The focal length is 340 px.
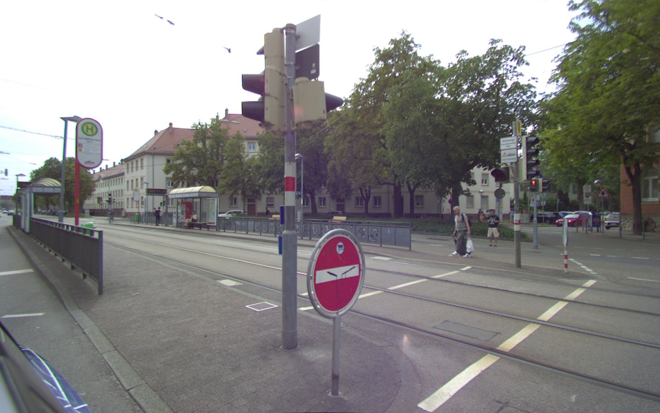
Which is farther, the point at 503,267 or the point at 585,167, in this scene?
the point at 585,167

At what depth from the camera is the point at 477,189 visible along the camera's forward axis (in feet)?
154

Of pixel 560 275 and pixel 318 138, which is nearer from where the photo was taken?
pixel 560 275

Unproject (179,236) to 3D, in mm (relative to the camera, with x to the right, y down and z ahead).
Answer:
(-7672, 1627, 18152)

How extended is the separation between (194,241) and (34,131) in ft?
39.3

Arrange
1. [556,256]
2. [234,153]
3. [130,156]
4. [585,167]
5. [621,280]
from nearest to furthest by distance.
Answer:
[621,280]
[556,256]
[585,167]
[234,153]
[130,156]

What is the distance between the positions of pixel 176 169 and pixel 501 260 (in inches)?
1887

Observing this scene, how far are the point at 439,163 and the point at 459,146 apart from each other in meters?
1.53

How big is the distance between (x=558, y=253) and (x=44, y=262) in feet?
53.5

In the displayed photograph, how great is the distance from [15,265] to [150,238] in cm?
849

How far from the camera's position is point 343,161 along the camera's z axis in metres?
28.7

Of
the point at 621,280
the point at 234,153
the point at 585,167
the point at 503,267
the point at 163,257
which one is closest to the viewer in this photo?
the point at 621,280

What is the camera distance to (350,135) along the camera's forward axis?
27.0 metres

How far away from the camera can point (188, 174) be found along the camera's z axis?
49209 millimetres

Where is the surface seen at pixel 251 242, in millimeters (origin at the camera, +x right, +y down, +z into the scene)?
(-3226, 1592, 14972)

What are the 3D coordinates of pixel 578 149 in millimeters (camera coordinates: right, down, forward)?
(18270, -3880, 24688)

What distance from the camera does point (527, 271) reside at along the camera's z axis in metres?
7.91

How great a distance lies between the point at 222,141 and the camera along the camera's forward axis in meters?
51.8

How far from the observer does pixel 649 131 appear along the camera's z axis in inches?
815

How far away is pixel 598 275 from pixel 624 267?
8.17 ft

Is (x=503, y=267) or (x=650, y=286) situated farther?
(x=503, y=267)

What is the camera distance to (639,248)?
14.1m

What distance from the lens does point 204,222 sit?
24.3 m
